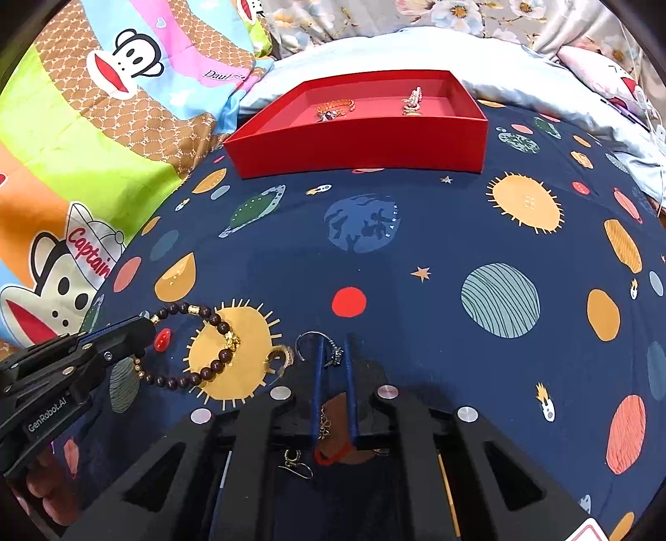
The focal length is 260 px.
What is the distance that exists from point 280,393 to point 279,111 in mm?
348

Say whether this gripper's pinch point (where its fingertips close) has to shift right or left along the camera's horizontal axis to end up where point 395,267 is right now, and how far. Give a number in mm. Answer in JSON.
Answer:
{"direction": "right", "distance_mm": 35}

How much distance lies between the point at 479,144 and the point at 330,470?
9.14 inches

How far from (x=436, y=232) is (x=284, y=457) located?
0.16m

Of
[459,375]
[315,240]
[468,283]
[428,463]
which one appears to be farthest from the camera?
[315,240]

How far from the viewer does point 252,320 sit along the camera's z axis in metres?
0.15

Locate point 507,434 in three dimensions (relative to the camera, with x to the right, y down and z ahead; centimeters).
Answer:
(8.0, 7.1, 8.3)

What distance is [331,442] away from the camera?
0.10m

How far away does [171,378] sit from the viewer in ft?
0.42

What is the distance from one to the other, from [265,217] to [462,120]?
17.4 cm

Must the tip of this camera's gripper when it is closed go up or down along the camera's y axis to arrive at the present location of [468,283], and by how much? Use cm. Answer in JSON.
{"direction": "up", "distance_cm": 3.5}

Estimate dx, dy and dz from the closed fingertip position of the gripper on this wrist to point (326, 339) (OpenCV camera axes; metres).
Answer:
(-0.005, -0.006, 0.003)

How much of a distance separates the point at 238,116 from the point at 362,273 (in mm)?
456

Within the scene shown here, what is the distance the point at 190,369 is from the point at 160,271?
11.4cm

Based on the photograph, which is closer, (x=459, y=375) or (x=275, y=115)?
(x=459, y=375)

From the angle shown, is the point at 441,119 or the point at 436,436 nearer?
the point at 436,436

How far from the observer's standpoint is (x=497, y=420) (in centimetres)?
8.8

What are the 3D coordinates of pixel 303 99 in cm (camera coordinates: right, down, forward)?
(-5.1, -29.6, 34.6)

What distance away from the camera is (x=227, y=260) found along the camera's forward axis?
18.4 cm

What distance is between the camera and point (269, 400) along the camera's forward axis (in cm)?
7.4

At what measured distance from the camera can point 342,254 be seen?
162mm

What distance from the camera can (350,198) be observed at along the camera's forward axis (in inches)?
7.32

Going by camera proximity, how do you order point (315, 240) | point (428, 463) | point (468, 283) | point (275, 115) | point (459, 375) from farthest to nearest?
point (275, 115) > point (315, 240) > point (468, 283) > point (459, 375) > point (428, 463)

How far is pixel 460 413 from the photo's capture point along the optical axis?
6.7 centimetres

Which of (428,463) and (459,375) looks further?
(459,375)

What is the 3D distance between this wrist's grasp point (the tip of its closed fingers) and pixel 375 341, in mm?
21

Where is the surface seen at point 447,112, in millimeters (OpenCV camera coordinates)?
(148, -221, 263)
